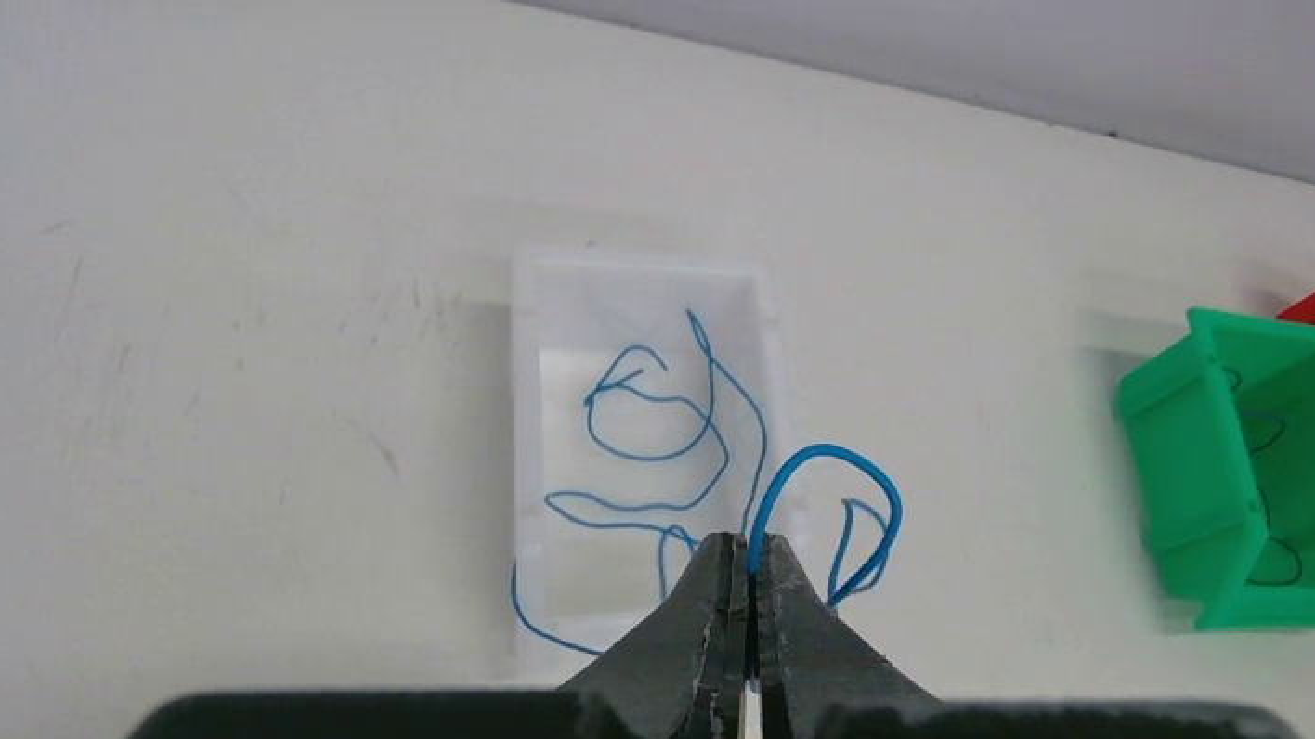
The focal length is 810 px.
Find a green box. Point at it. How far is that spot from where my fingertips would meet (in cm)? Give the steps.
Where the fingertips would meet: pixel (754, 554), depth ≈ 14.9 cm
Green box: pixel (1312, 524), depth ≈ 49.5 cm
Forward = object depth − fingertip depth = 49.5 − 14.9 = 34.6 cm
Right of the fingertips ≈ 34.2 cm
Down from the fingertips ≈ 2.5 cm
Distance = √(forward² + right² + down²) = √(34.6² + 34.2² + 2.5²) = 48.7 cm
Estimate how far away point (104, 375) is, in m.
0.35
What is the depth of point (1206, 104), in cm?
63.5
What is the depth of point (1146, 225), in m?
0.60
